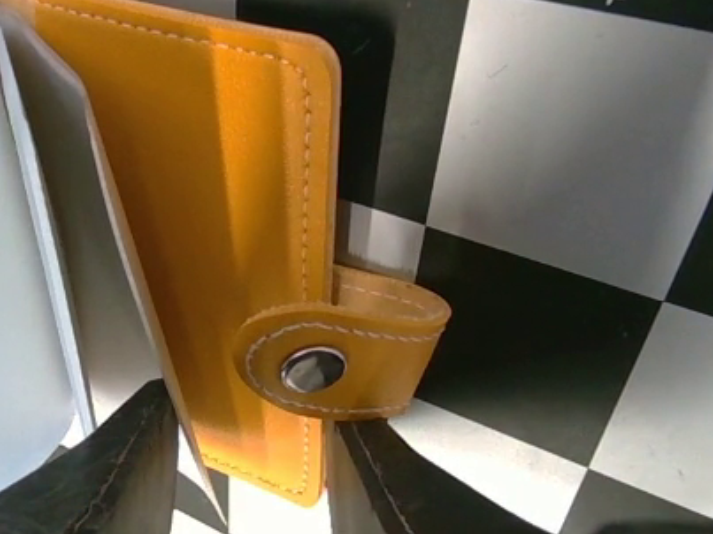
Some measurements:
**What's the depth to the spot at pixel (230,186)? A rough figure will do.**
119 mm

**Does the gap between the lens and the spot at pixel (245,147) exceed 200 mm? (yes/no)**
no

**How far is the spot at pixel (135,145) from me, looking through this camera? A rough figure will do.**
123 mm

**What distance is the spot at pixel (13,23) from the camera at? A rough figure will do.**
113 mm

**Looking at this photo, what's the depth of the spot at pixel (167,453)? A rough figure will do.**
127 mm

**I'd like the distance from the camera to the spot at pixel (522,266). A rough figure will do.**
118 mm

